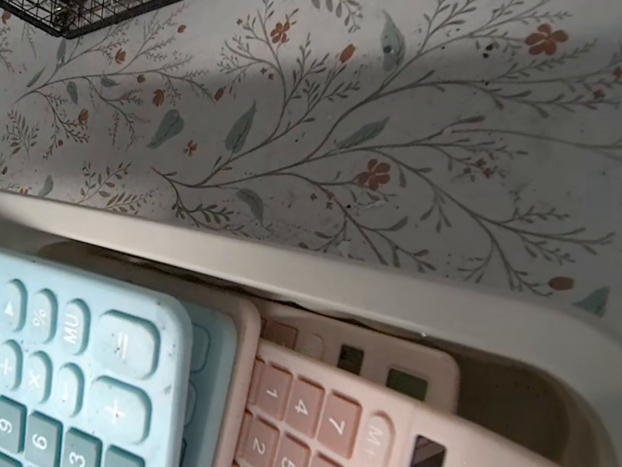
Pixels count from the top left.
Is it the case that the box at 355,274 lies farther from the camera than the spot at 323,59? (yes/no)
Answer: No
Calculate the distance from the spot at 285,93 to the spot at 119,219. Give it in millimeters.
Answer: About 176 millimeters, straight-line.
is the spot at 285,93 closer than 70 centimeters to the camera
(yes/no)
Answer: Yes
